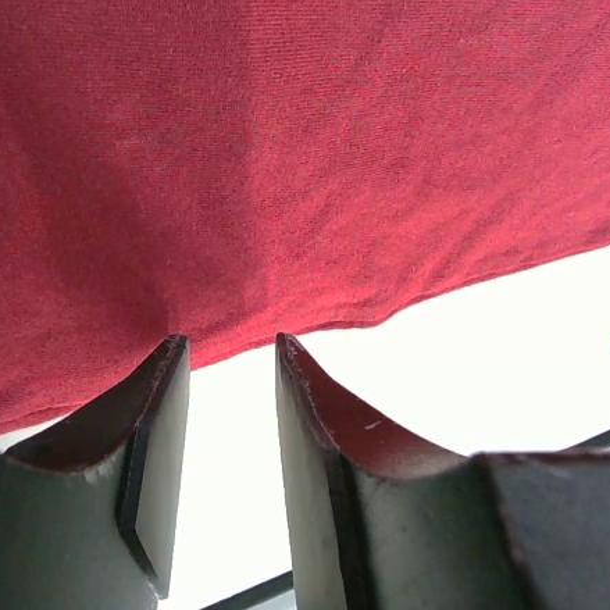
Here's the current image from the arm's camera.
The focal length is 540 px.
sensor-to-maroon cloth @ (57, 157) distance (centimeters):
10.6
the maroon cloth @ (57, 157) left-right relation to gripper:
left
